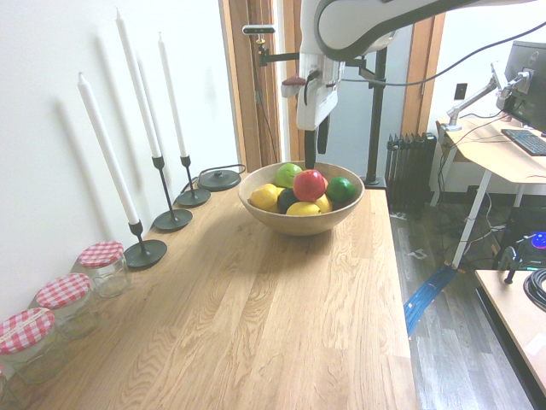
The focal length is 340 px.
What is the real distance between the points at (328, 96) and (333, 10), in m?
0.218
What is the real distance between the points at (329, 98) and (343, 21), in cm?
22.5
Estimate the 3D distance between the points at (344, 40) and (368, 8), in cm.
4.9
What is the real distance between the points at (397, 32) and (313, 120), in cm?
19.6
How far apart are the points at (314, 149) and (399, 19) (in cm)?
28.5
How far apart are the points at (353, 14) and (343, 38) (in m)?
0.033
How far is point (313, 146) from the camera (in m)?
0.681
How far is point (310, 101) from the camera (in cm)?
59.8
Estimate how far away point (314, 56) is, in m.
0.609
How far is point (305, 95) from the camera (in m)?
0.589
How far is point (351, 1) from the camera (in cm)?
46.2
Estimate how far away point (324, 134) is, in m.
0.761
